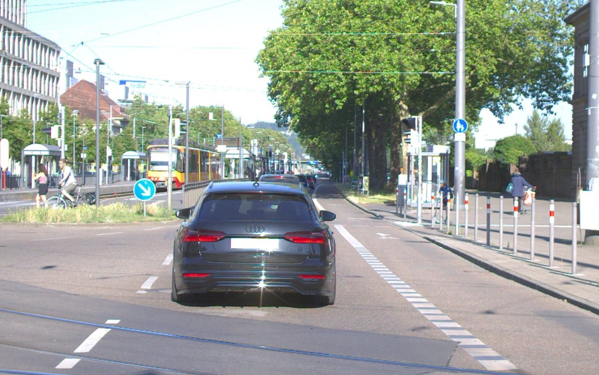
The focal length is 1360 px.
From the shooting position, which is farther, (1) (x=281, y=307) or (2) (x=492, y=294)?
(2) (x=492, y=294)

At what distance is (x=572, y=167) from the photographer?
76543 millimetres

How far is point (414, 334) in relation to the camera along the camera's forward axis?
42.8 feet

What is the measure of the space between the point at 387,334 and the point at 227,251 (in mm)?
2256

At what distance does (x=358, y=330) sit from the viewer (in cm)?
1330

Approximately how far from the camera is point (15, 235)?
30745mm

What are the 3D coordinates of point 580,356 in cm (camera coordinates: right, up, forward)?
(237, -141, 1142)

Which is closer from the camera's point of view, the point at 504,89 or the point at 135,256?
the point at 135,256

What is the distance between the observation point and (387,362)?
10.9m

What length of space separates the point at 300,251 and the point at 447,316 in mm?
1850

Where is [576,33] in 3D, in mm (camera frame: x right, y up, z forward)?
(16243, 8952, 79128)

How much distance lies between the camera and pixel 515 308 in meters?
16.1

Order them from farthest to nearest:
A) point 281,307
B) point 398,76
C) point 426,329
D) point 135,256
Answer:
point 398,76 > point 135,256 > point 281,307 > point 426,329

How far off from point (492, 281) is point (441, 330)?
7.61 metres

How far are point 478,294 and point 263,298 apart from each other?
4.15 m

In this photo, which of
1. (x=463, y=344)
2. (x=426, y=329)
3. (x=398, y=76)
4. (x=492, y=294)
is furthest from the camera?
(x=398, y=76)

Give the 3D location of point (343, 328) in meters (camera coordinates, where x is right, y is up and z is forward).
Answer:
(0.43, -1.39, 13.49)

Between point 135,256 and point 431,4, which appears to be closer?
point 135,256

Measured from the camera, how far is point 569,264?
23264 millimetres

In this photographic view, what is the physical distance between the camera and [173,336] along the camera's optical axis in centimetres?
1247

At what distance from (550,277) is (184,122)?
2480 cm

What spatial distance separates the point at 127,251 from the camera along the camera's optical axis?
26312mm

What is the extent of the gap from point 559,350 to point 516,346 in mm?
444
